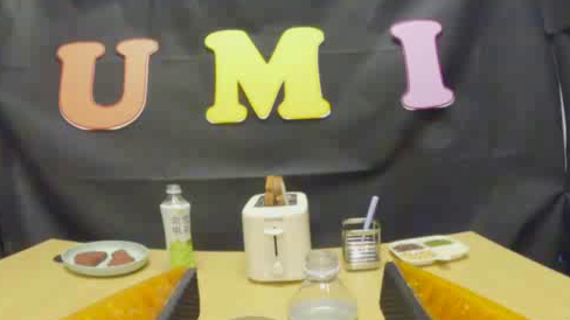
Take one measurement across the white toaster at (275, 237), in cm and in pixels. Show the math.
Real size ~ 11.7 cm
Edges: (243, 239), (308, 235)
Size in pixels = sqrt((308 - 243)**2 + (239 - 235)**2) = 65 px
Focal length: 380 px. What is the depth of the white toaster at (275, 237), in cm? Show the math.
Distance from the camera = focal length * real size / size in pixels = 380 * 11.7 / 65 = 68.4 cm
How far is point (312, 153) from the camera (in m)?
0.979
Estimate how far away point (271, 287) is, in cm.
59.8
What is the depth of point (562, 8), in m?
0.884
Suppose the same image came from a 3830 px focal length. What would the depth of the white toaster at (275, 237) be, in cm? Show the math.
Distance from the camera = focal length * real size / size in pixels = 3830 * 11.7 / 65 = 689.4 cm
